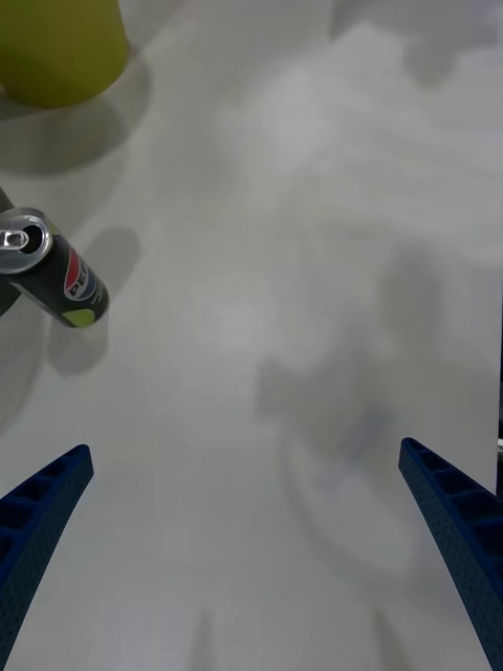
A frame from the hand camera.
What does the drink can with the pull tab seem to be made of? Metal, likely aluminium
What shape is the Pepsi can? It is a cylinder.
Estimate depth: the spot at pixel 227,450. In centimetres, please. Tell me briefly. Depth: 32.5 cm.
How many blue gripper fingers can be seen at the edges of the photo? Two
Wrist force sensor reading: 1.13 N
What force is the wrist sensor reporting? 1.13 N
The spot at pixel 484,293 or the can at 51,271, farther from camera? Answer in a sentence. That would be the spot at pixel 484,293.
